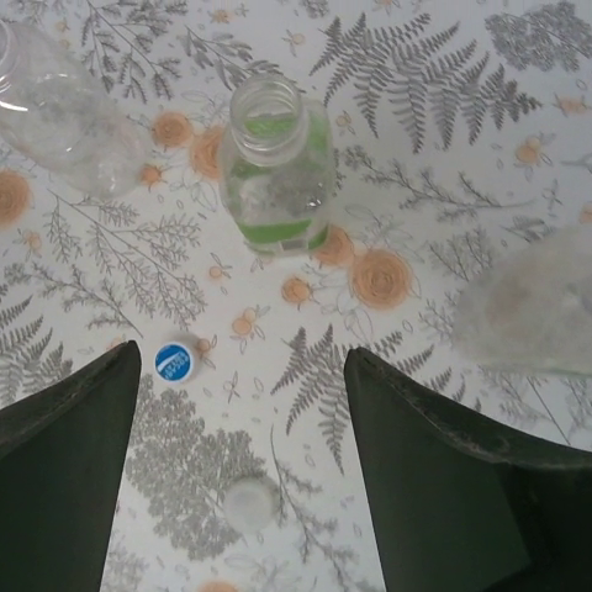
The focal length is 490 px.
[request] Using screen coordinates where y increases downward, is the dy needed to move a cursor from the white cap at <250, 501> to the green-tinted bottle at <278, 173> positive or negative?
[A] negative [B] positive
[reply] [A]
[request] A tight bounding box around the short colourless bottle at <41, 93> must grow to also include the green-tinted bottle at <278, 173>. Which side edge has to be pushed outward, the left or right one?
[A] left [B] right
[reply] [B]
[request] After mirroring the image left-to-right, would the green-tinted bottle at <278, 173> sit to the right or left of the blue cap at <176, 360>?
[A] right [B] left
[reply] [B]
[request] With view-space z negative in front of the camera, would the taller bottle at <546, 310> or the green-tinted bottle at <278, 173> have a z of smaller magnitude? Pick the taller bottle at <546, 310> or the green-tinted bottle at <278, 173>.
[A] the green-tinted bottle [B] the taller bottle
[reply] [A]
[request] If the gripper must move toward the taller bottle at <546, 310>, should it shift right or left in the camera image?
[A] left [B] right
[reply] [B]
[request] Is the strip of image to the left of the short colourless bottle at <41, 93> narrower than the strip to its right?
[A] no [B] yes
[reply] [B]
